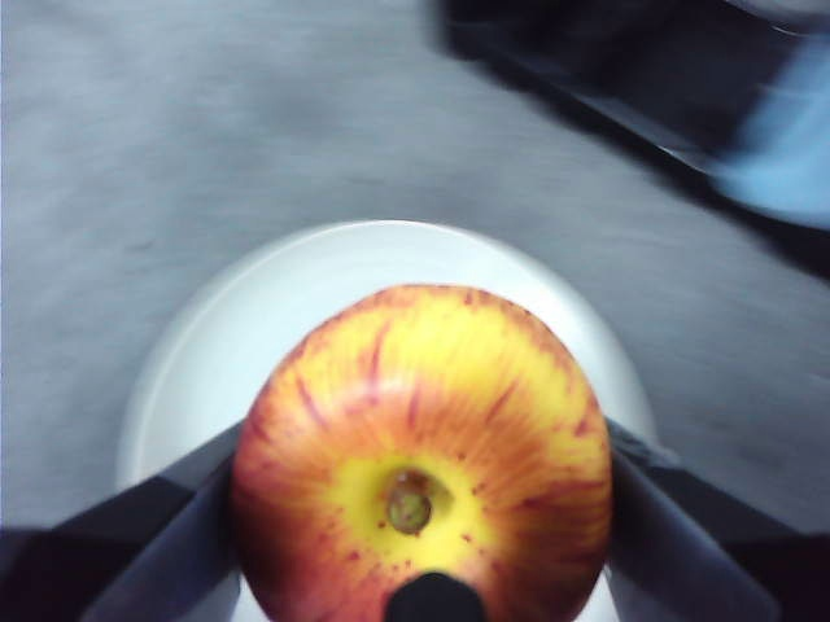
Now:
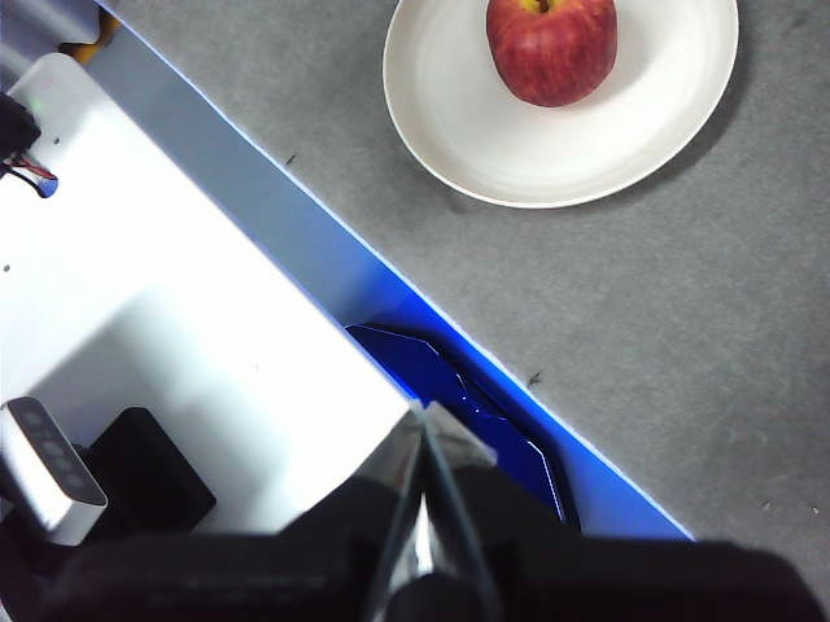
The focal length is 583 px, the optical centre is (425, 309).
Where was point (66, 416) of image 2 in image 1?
out of view
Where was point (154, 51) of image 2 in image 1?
out of view
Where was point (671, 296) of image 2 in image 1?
out of view
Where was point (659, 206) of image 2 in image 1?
out of view
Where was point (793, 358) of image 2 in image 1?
out of view
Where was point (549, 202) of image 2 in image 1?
out of view
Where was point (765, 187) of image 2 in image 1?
out of view
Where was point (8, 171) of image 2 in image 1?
out of view
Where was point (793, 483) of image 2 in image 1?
out of view
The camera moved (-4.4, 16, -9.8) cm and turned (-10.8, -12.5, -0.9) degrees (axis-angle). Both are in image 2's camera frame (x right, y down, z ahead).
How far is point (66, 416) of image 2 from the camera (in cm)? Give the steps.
Same point in image 1: out of view, so can't triangulate
Depth ~ 41.0 cm
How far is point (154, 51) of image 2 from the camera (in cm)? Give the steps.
Same point in image 1: out of view, so can't triangulate
Depth ~ 45.0 cm
